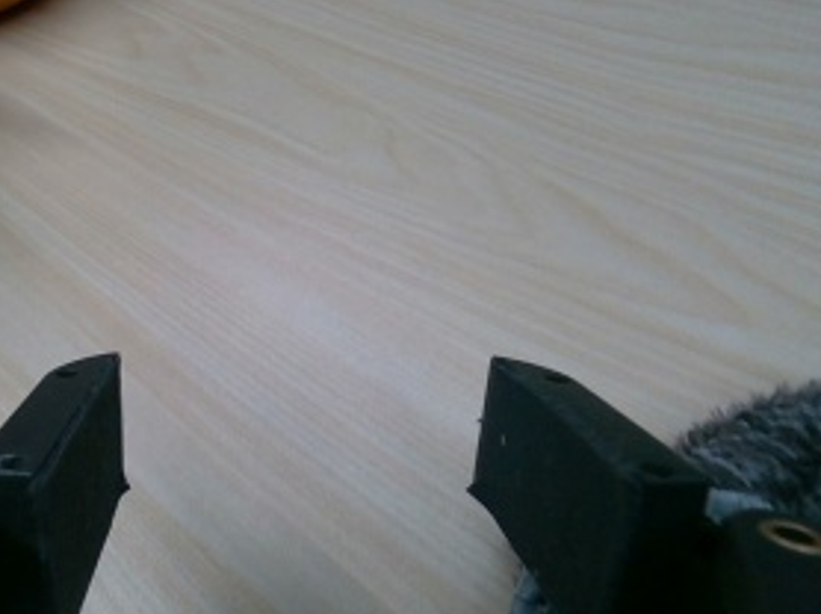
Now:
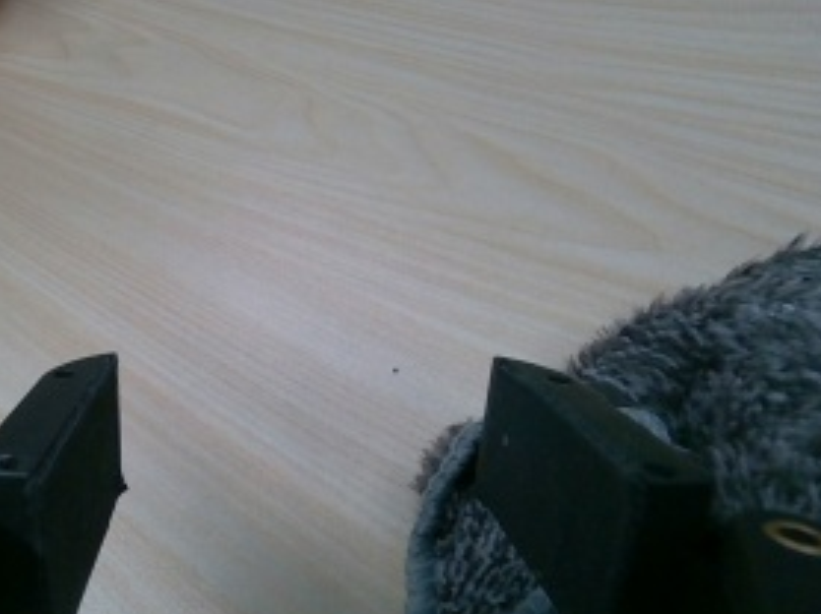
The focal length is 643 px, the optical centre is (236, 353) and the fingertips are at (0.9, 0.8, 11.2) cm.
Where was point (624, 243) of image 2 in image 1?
[713, 315]
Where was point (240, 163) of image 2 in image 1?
[318, 188]
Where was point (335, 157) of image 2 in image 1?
[416, 193]
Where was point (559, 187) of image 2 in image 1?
[646, 249]
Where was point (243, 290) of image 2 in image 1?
[321, 319]
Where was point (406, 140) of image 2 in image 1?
[489, 183]
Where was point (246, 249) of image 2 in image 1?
[324, 277]
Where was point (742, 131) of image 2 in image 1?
out of view
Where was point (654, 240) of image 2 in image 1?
[743, 315]
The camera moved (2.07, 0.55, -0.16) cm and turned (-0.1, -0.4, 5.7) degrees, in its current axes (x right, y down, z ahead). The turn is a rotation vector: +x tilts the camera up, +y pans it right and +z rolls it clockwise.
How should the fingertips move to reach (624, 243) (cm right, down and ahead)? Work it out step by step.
In image 1: (713, 315)
Lens distortion: small
Without the rotation = (713, 315) rotated by (0.1, 0.4, -5.7) degrees = (714, 266)
Shift in x = 714 − 624 = 90 px
Pixels from centre = 714 − 236 = 478 px
Depth = (focal length × move right − pixels from centre × move ahead) ÷ shift = (643 × 2.07 − 478 × (-0.16)) ÷ 90 = (1331.01 − (-76.48)) ÷ 90 = 1407.49 ÷ 90 = 15.6 cm
Right of the camera = (x − centre x) × depth ÷ focal length = (624 − 236) × 15.6 ÷ 643 = 9.4 cm
Down from the camera = (y − centre y) × depth ÷ focal length = (243 − 353) × 15.6 ÷ 643 = -2.7 cm
From the fingertips = (right, down, depth) − fingertips = (9.4, -2.7, 15.6) − (0.9, 0.8, 11.2) = (8.5, -3.5, 4.4) cm
If I closed now, would that point be between the fingertips? no
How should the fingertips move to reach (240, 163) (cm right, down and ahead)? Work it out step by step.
In image 1: (318, 188)
Lens distortion: small
Without the rotation = (318, 188) rotated by (0.1, 0.4, -5.7) degrees = (306, 179)
Shift in x = 306 − 240 = 66 px
Pixels from centre = 306 − 236 = 70 px
Depth = (focal length × move right − pixels from centre × move ahead) ÷ shift = (643 × 2.07 − 70 × (-0.16)) ÷ 66 = (1331.01 − (-11.2)) ÷ 66 = 1342.21 ÷ 66 = 20.3 cm
Right of the camera = (x − centre x) × depth ÷ focal length = (240 − 236) × 20.3 ÷ 643 = 0.1 cm
Down from the camera = (y − centre y) × depth ÷ focal length = (163 − 353) × 20.3 ÷ 643 = -6.0 cm
From the fingertips = (right, down, depth) − fingertips = (0.1, -6.0, 20.3) − (0.9, 0.8, 11.2) = (-0.8, -6.8, 9.1) cm
If I closed now, would that point be between the fingertips? no
